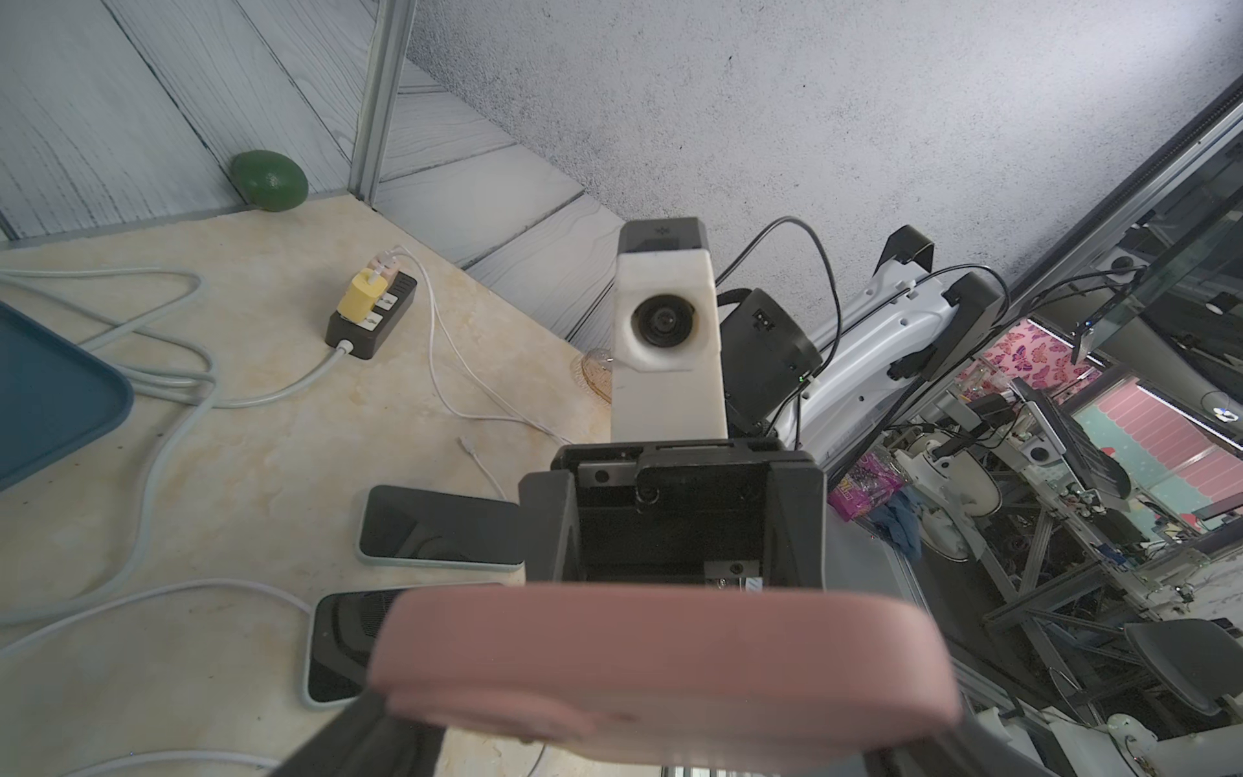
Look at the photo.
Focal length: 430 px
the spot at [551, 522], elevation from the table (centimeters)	26.7
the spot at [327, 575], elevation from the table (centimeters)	0.0
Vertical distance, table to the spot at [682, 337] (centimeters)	33.0
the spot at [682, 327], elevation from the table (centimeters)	33.3
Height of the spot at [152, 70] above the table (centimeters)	12.7
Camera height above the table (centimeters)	38.0
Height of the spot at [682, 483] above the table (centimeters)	28.6
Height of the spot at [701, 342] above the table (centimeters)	33.2
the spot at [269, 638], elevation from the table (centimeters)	0.0
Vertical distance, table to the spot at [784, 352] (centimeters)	32.1
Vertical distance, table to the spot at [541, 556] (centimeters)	26.5
